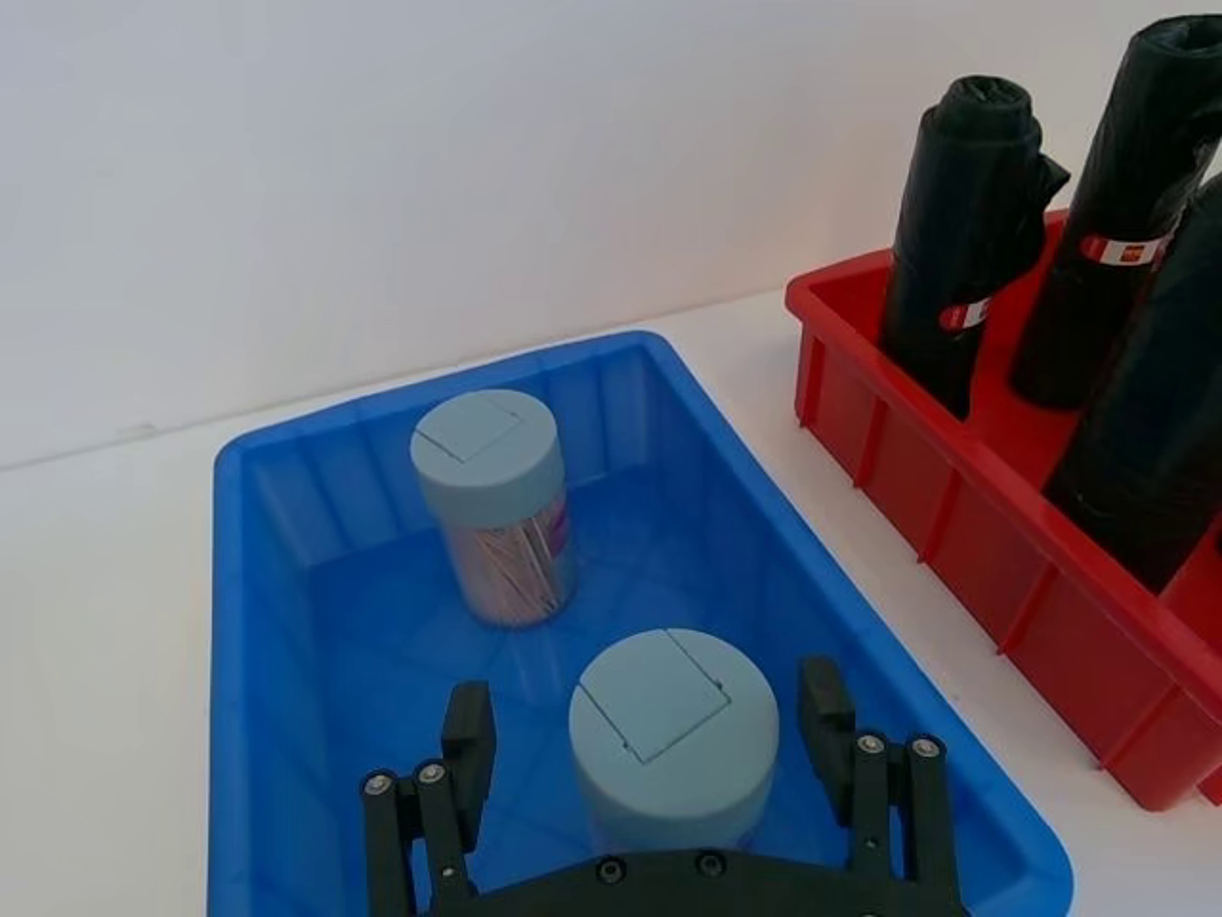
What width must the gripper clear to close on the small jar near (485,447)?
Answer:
Approx. 1.6 in.
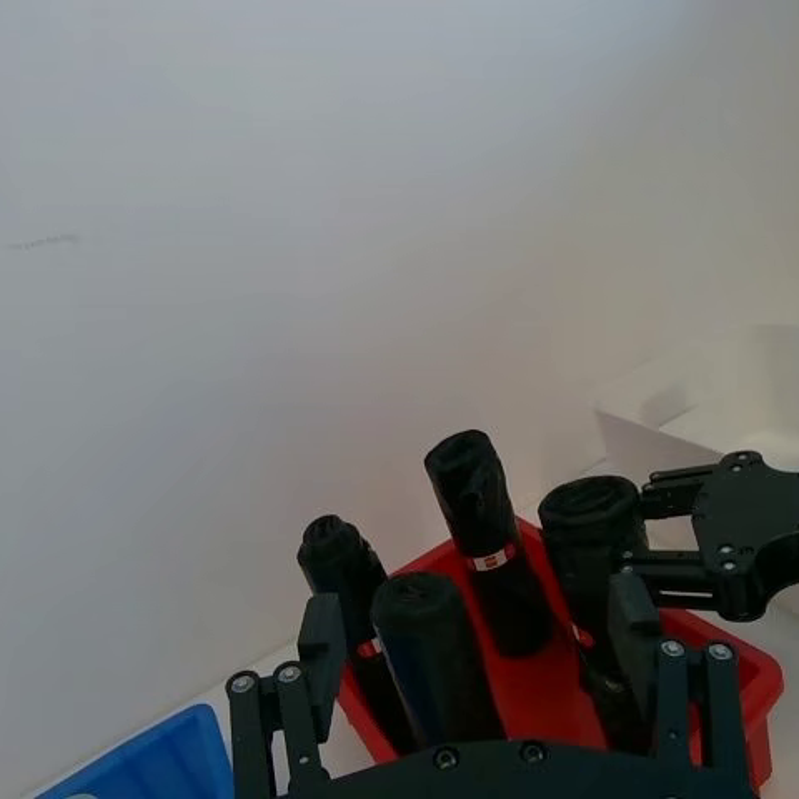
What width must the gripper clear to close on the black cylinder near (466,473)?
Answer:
Approx. 1.5 in.
